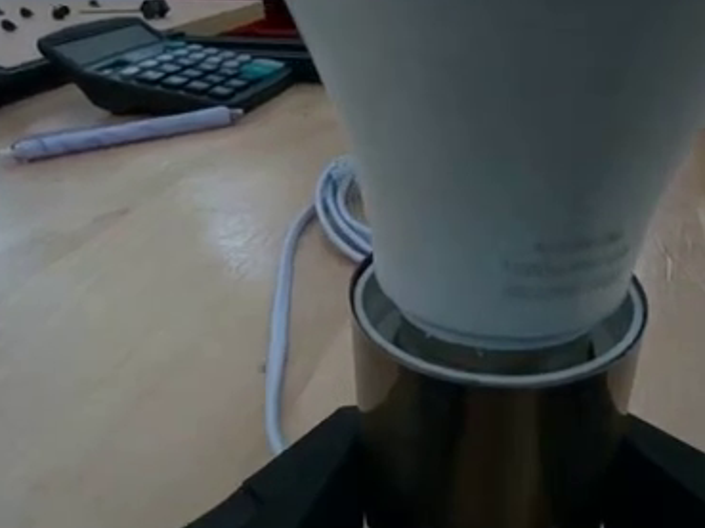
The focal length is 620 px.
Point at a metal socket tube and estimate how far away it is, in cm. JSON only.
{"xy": [491, 423], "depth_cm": 7.3}
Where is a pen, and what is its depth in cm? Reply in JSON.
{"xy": [77, 140], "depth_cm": 36.1}
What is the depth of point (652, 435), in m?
0.090
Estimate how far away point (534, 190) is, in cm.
5.8
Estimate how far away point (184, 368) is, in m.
0.195
